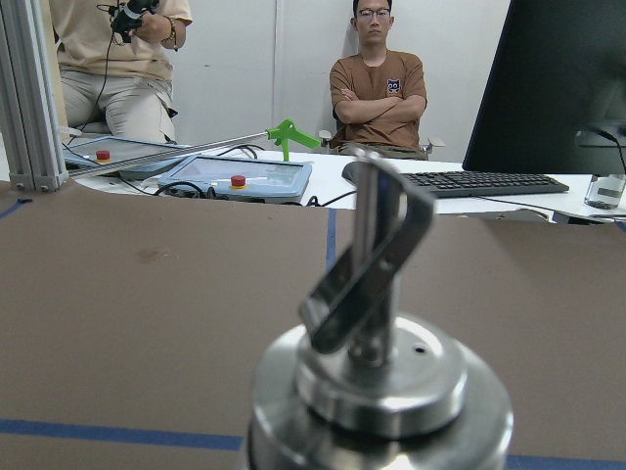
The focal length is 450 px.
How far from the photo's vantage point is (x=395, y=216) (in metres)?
0.159

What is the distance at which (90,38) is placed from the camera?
1.520 m

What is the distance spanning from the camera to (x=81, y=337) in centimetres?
35.1

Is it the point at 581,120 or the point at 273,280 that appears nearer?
the point at 273,280

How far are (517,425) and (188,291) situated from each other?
11.38 inches

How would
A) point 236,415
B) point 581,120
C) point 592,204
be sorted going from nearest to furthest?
point 236,415 < point 581,120 < point 592,204

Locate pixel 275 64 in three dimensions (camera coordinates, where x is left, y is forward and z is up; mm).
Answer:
(200, 2333, 873)

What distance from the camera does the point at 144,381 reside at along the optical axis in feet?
1.029

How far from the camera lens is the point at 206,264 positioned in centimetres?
46.9

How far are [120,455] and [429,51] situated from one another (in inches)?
95.28

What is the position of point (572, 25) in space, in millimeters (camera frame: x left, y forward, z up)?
(-367, 639, 295)

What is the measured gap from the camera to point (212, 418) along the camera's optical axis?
28.8 cm

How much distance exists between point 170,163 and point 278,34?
4.979 ft

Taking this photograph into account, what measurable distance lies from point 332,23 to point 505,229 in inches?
77.42

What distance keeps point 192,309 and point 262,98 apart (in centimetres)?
215.6

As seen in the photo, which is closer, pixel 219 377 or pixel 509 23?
pixel 219 377

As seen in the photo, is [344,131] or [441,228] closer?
[441,228]

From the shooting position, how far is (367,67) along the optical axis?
2.155m

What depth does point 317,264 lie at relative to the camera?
1.588 feet

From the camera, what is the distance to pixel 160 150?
1117 mm

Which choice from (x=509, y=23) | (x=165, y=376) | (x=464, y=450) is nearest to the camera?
(x=464, y=450)

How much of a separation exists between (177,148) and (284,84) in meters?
1.358

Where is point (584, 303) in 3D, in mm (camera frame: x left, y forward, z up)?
(-268, 448, -69)
